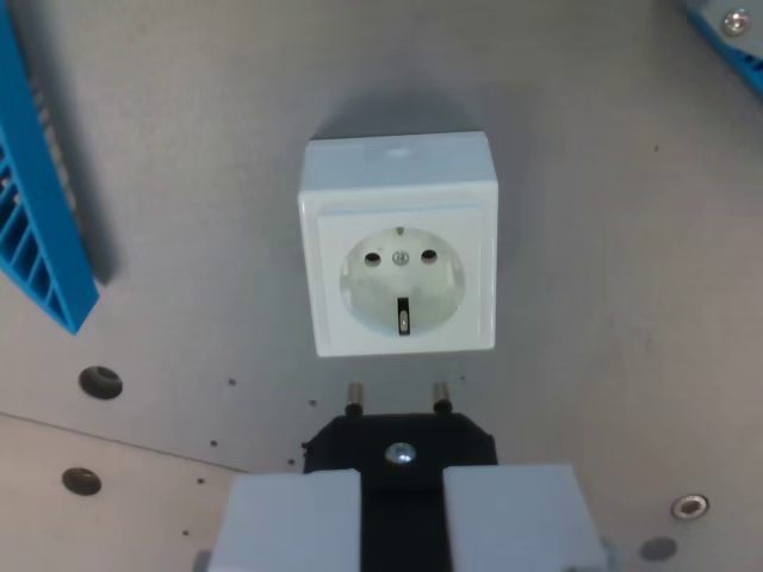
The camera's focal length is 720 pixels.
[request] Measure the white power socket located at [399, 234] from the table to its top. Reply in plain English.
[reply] It stands 5.1 centimeters high.
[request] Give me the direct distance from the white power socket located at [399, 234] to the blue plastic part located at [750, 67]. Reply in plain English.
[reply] Roughly 11.5 centimeters.
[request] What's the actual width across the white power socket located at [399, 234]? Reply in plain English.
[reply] Around 5.9 centimeters across.
